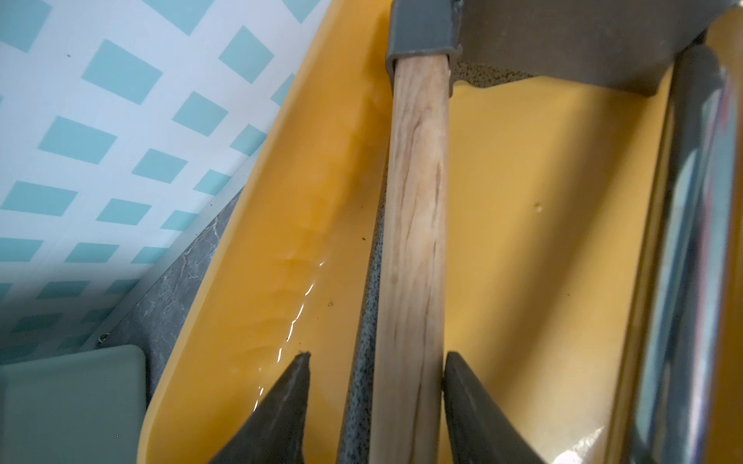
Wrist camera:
In 3D, how far are the fingertips from the yellow tray seen at (553, 153)? Use centimetres. Format: JSON
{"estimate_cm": 13.7}

